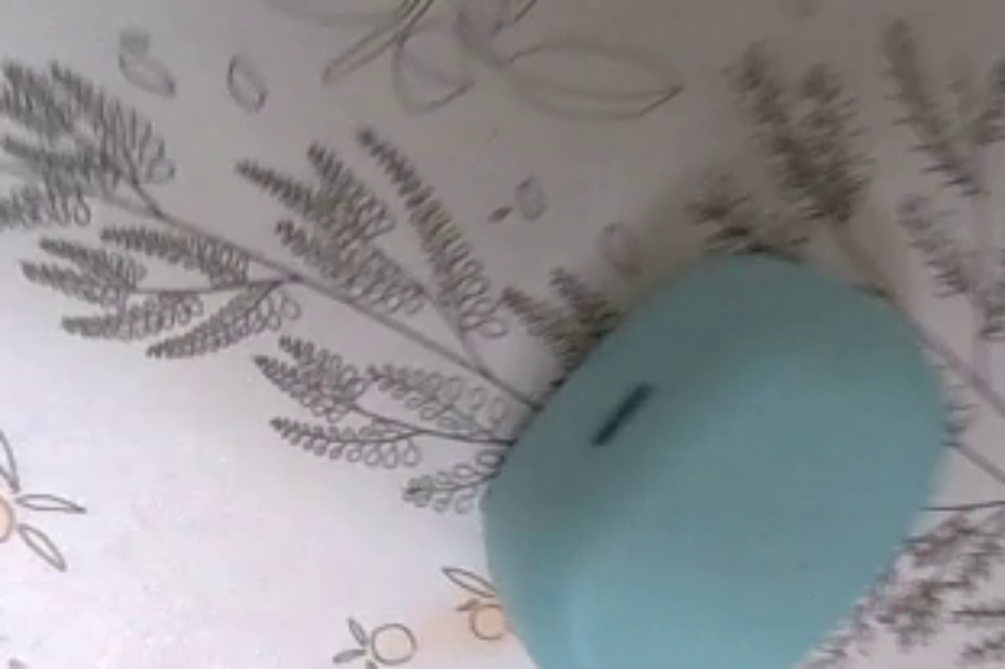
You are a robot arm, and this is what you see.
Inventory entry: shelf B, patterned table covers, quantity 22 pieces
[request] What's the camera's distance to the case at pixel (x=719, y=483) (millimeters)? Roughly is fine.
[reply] Roughly 139 millimetres.
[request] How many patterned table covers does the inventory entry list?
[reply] The entry lists 22 pieces.
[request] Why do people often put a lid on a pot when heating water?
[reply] A lid traps heat and steam, so the water boils faster.
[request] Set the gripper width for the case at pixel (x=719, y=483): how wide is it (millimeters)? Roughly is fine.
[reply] 59 millimetres
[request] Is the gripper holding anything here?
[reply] No gripper fingers are visible in the photo, so nothing can be seen being held.
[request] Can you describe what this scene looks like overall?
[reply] A smooth teal object with a small dark slot lies on a pale surface decorated with line drawings of fern-like sprigs, leaves and small round shapes. The lower left is brightly lit, while the top of the view is in shadow.
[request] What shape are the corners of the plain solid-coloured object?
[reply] They are smoothly rounded rather than sharp.
